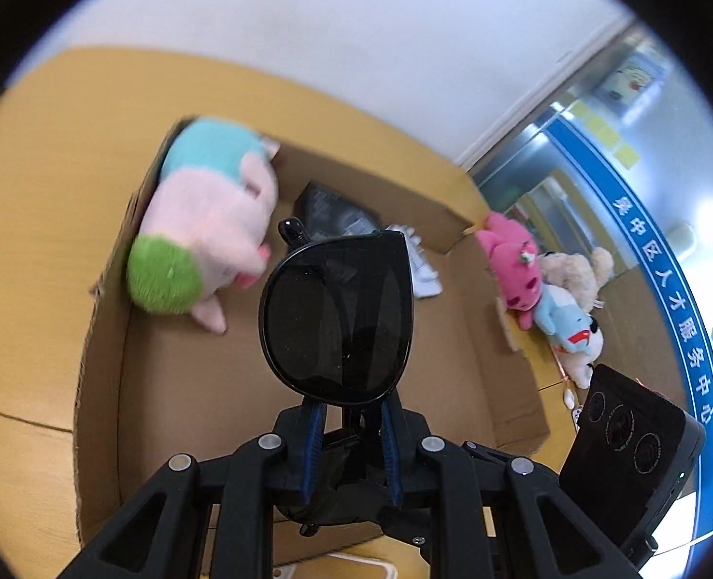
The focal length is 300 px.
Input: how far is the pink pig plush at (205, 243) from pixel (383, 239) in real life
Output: 110 millimeters
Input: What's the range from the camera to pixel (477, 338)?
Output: 398 millimeters
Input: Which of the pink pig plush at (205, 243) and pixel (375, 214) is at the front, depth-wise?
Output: the pink pig plush at (205, 243)
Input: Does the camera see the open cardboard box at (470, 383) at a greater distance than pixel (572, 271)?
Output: nope
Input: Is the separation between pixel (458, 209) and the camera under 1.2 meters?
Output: yep
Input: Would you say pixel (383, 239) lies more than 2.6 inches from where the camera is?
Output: yep
